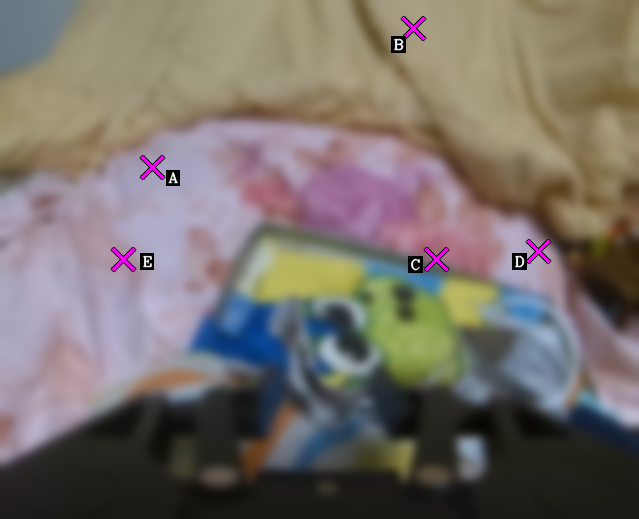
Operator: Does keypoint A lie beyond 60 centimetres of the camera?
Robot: no
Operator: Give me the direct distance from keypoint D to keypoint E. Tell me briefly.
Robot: 49.9 centimetres or so.
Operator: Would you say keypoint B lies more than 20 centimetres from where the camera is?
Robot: yes
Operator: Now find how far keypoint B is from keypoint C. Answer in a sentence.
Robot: The distance is about 38.8 centimetres.
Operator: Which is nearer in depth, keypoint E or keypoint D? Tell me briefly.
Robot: Keypoint E, it seems.
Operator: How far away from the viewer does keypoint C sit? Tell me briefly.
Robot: Estimated at 38.8 centimetres.
